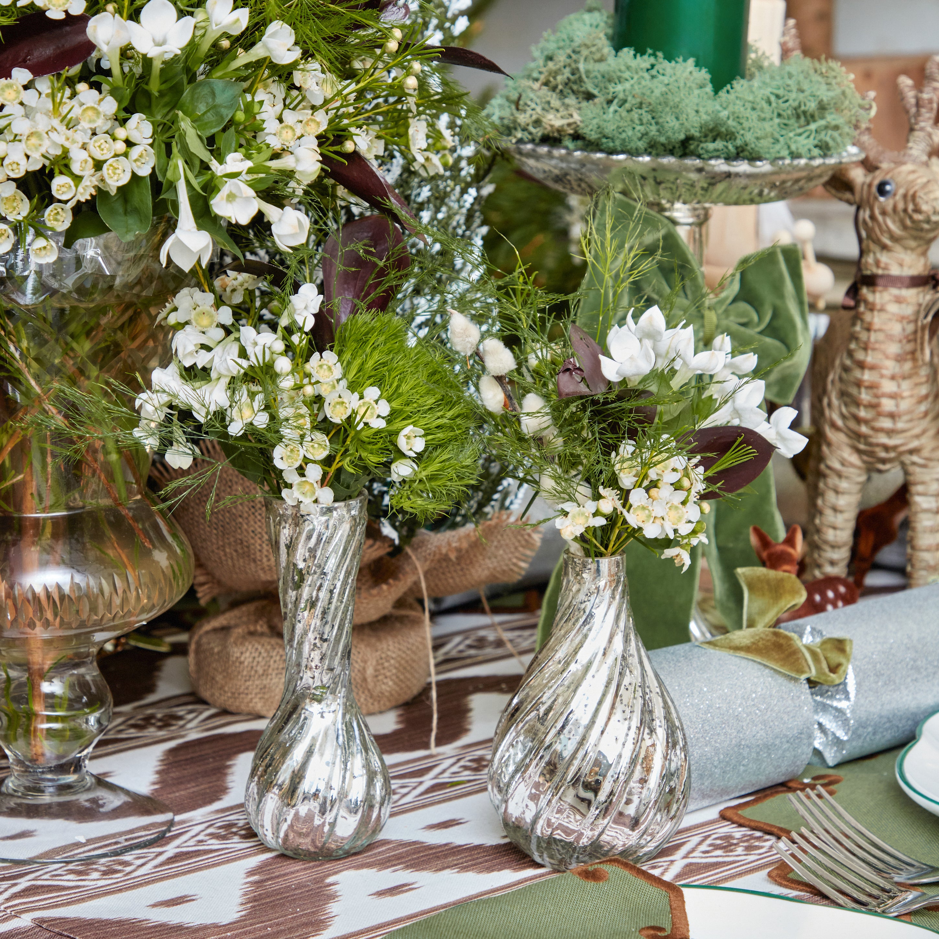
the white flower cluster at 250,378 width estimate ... 4.8 in.
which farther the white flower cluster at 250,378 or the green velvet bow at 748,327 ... The green velvet bow.
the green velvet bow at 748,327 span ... 8.5 in.
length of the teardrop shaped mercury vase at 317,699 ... 6.0 in.
